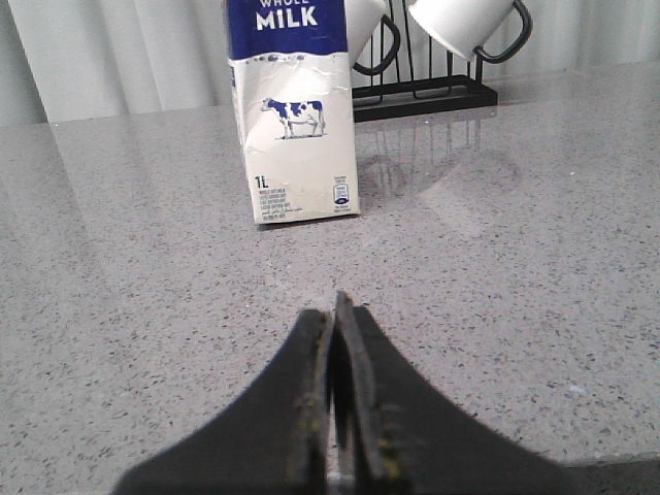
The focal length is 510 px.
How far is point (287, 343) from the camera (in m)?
0.09
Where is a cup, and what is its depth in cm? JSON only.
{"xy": [461, 25], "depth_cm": 52.4}
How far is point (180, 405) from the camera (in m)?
0.21
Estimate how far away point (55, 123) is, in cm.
73.5
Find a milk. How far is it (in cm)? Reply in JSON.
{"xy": [287, 43], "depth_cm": 30.2}
